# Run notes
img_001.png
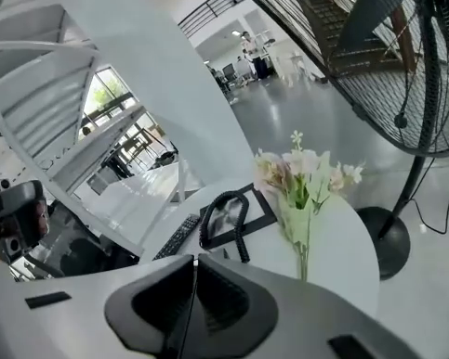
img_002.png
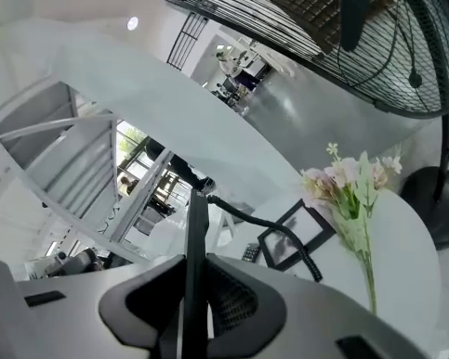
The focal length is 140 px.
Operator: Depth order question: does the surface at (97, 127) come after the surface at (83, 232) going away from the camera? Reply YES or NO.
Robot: YES
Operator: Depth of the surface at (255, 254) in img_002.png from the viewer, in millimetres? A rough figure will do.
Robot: 328 mm
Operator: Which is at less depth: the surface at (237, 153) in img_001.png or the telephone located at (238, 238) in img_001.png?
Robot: the telephone located at (238, 238) in img_001.png
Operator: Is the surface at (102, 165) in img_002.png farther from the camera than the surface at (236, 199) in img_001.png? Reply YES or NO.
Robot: YES
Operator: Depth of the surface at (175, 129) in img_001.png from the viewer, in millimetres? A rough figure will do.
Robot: 520 mm
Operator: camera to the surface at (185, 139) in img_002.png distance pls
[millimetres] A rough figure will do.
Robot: 519 mm
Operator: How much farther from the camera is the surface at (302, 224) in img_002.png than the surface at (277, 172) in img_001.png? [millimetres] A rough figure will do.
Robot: 44 mm
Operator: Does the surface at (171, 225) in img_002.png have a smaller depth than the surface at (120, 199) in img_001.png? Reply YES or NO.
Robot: NO
